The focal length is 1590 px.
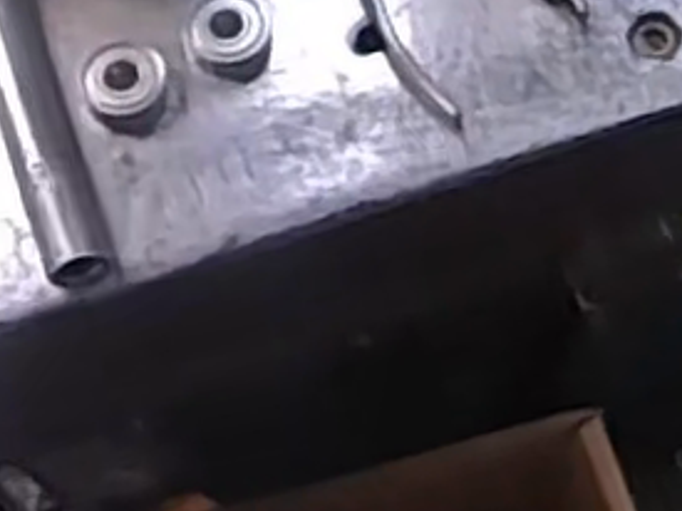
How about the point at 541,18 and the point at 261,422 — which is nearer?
the point at 541,18

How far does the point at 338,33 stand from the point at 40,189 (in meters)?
0.126

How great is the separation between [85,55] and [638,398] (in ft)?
1.645

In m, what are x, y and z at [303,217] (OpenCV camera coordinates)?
(-0.013, -0.013, 0.552)

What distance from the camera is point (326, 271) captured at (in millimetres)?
915

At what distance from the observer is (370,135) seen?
1.858 ft

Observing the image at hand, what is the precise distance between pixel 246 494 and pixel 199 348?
8.9cm

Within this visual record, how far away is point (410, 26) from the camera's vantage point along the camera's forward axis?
0.581 m

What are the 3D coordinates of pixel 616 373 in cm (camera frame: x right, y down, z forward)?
(16.7, 7.2, 95.9)

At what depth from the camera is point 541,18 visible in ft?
1.914

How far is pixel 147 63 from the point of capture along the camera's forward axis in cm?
56.3

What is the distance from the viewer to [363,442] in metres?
0.920

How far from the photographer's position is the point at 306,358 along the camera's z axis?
3.019ft

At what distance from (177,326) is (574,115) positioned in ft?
1.309

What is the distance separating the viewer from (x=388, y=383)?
3.026ft

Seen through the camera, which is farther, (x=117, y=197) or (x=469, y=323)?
(x=469, y=323)

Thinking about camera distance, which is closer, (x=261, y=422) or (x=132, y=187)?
(x=132, y=187)

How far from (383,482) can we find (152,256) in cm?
40.5

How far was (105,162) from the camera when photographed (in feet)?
1.822

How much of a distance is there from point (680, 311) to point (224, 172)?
18.93 inches

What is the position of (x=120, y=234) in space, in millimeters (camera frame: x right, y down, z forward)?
(-75, -7, 543)
